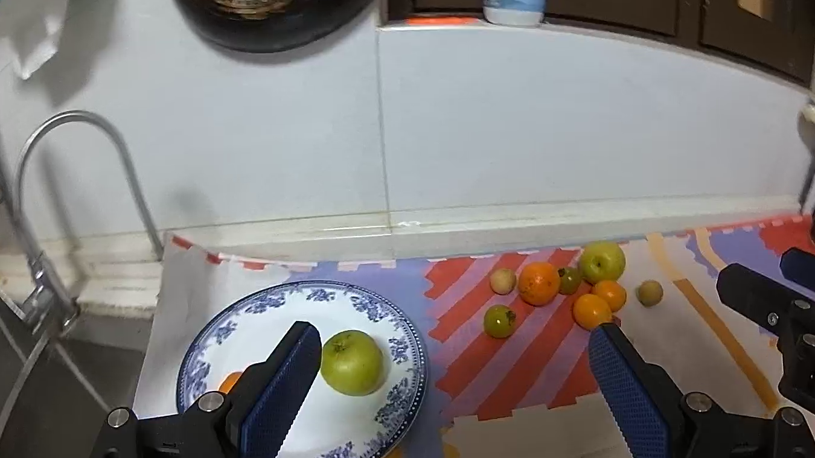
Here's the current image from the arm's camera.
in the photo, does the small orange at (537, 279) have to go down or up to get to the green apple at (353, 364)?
down
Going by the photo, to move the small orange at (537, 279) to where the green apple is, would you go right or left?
left
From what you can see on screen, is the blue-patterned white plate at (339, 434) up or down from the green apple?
down
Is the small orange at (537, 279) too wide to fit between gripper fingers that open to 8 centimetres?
no
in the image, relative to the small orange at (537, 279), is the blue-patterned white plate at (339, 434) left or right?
left
